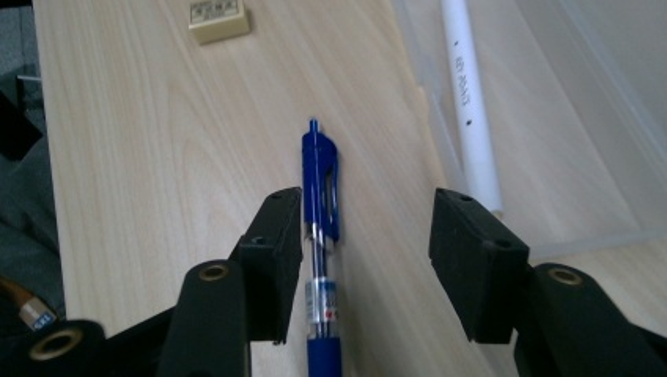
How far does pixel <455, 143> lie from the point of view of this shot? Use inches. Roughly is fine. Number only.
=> 6
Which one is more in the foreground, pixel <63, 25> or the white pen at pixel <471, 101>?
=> white pen at pixel <471, 101>
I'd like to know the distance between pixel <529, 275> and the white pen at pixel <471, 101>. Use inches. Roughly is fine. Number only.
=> 4
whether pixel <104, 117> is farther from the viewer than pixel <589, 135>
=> yes
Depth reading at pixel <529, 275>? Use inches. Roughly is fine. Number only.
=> 3
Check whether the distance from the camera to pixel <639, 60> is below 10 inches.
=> yes
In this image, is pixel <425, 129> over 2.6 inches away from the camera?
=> yes
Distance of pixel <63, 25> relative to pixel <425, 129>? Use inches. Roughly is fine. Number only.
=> 9
